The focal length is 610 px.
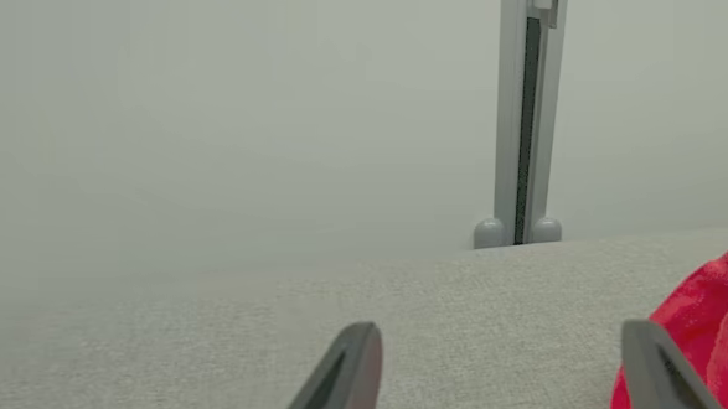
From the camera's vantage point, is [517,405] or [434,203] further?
[434,203]

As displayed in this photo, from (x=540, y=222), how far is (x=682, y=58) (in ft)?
0.873

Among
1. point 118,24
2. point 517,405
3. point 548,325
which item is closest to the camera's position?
point 517,405

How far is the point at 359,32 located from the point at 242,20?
0.113 metres

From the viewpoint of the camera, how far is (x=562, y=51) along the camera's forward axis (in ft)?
2.286

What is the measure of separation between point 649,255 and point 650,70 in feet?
1.261

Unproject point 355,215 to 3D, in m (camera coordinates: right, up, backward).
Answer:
(-0.008, -0.014, -0.768)

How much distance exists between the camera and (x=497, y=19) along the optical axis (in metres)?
0.686

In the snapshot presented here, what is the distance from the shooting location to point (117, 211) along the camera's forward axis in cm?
75.0

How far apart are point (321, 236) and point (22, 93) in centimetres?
32.0

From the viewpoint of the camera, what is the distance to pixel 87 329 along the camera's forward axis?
387 millimetres

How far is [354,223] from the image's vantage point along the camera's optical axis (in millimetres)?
774

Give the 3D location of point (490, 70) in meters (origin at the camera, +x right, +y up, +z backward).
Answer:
(0.145, 0.154, -0.707)

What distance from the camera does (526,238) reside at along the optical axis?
0.795 metres

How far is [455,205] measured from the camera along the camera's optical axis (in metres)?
0.771

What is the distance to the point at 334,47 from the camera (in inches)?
27.21

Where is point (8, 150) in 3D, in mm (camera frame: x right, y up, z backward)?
(-350, 49, -717)

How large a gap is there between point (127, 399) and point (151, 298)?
0.113 meters

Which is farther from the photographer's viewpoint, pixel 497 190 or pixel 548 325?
pixel 497 190

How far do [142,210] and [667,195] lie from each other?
64.9cm

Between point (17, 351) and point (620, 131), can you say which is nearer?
point (17, 351)

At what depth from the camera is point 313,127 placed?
2.373 ft

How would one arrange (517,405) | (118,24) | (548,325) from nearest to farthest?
(517,405) < (548,325) < (118,24)
